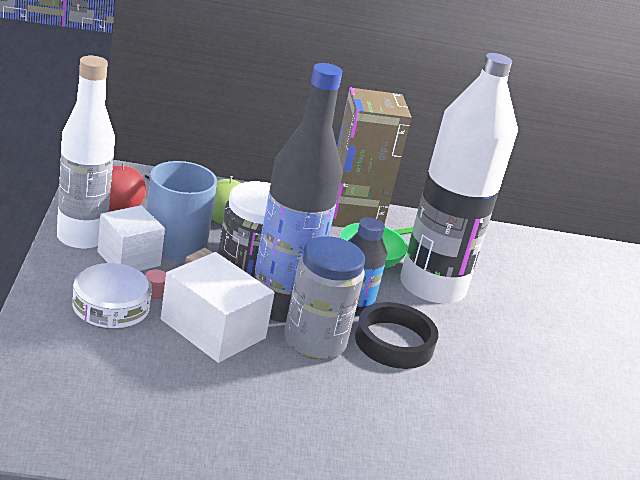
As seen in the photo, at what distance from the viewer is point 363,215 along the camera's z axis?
1.364 meters

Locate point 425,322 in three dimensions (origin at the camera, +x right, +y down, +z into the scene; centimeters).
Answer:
(12.4, 9.7, 117.6)

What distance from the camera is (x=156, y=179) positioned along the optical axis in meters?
1.233

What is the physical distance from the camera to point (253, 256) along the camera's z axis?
119.6 cm

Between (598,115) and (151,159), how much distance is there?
0.792 meters

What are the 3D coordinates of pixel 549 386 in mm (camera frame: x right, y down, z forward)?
(263, 168, 1152)

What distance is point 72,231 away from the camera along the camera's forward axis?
120.4cm

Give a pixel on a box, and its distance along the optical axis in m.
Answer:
[216, 306], 1.055 m

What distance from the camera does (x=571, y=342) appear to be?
1.237 metres

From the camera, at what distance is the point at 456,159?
1160mm

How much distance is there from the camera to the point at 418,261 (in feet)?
4.076

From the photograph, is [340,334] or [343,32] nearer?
[340,334]

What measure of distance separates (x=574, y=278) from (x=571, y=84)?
1.581ft

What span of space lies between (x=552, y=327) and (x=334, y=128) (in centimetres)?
64.9

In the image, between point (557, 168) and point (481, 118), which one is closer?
point (481, 118)

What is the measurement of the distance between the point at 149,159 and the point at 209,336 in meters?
0.786

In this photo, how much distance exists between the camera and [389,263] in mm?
1271
